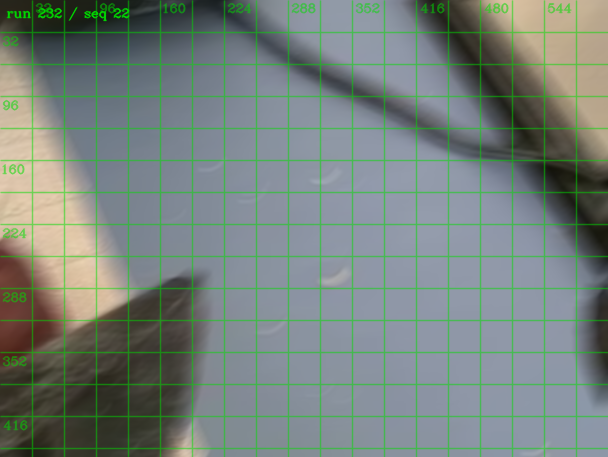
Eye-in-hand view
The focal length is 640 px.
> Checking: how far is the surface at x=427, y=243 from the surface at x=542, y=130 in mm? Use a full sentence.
The surface at x=542, y=130 lies at a distance from the surface at x=427, y=243 of about 93 mm.
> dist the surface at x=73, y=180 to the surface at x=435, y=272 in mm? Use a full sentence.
As the crow flies, the surface at x=73, y=180 to the surface at x=435, y=272 is 154 mm.
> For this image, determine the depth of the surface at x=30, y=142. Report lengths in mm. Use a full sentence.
The camera sees the surface at x=30, y=142 at a depth of 245 mm.
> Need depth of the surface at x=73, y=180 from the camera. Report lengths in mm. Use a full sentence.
Along the camera's viewing axis, the surface at x=73, y=180 is 243 mm out.
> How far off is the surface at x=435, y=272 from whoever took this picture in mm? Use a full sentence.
The distance between the camera and the surface at x=435, y=272 comes out to 277 mm.
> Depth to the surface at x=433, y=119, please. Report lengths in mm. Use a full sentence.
By my estimate, the surface at x=433, y=119 is 315 mm from the camera.
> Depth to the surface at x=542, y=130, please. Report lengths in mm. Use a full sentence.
Measured from the camera, the surface at x=542, y=130 is 316 mm away.
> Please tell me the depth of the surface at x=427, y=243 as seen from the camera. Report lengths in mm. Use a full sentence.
The z-distance from the camera to the surface at x=427, y=243 is 283 mm.
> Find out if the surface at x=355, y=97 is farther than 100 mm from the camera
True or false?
true
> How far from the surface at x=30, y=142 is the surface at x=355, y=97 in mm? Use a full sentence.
The estimated distance from the surface at x=30, y=142 to the surface at x=355, y=97 is 151 mm.
